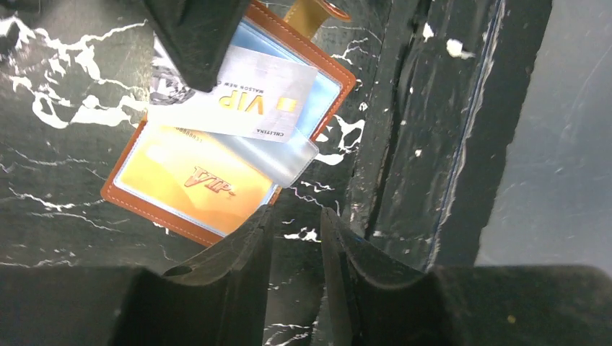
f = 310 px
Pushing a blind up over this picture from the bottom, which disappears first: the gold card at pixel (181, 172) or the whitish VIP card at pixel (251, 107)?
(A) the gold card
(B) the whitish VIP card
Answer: A
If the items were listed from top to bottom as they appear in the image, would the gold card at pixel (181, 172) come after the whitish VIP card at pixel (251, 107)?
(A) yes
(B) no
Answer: A
